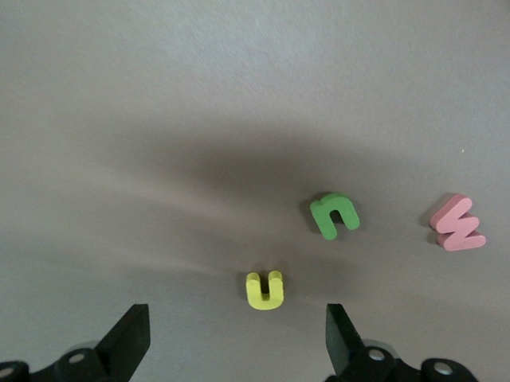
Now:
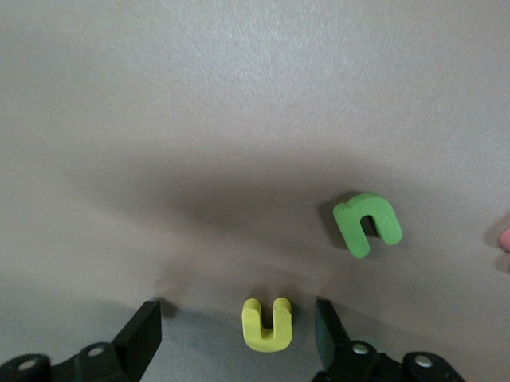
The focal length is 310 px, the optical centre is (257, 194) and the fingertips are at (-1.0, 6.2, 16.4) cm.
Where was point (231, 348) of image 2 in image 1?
[231, 302]
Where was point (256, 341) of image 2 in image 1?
[257, 303]
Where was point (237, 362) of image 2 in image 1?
[238, 313]
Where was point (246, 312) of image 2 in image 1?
[249, 282]
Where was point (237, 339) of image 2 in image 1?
[236, 294]
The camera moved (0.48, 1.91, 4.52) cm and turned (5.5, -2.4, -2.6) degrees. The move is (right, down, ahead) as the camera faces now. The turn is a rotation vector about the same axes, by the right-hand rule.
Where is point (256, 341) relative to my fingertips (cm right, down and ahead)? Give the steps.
Same point in image 1: (257, 303)
Lens distortion: small
Without the rotation = (257, 303) rotated by (-5.5, 2.4, 2.6) degrees = (264, 338)
Disparity in x = 264 - 256 = 8 px, too small to triangulate
Estimated depth ≈ 14.4 cm
Right of the camera = (x - centre x) × depth / focal length = (256 - 257) × 14.4 / 310 = 0.0 cm
Down from the camera = (y - centre y) × depth / focal length = (341 - 194) × 14.4 / 310 = 6.8 cm
From the fingertips = (right, down, depth) - fingertips = (0.0, 6.8, 14.4) - (-1.0, 6.2, 16.4) = (1.0, 0.6, -2.0) cm
If I closed now, would that point be between the fingertips? yes
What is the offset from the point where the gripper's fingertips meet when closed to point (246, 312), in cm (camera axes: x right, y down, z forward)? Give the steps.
Same point in image 1: (249, 282)
Lens distortion: small
Without the rotation = (249, 282) rotated by (-5.5, 2.4, 2.6) degrees = (257, 315)
Disparity in x = 257 - 246 = 11 px
Pixels from centre = 257 - 257 = 0 px
Depth = (focal length × move right - pixels from centre × move ahead) / disparity = (310 × 0.48 - 0 × 4.52) / 11 = (148.8 - 0) / 11 = 148.8 / 11 = 13.5 cm
Right of the camera = (x - centre x) × depth / focal length = (246 - 257) × 13.5 / 310 = -0.5 cm
Down from the camera = (y - centre y) × depth / focal length = (312 - 194) × 13.5 / 310 = 5.1 cm
From the fingertips = (right, down, depth) - fingertips = (-0.5, 5.1, 13.5) - (-1.0, 6.2, 16.4) = (0.5, -1.1, -2.9) cm
If I closed now, would that point be between the fingertips? maybe
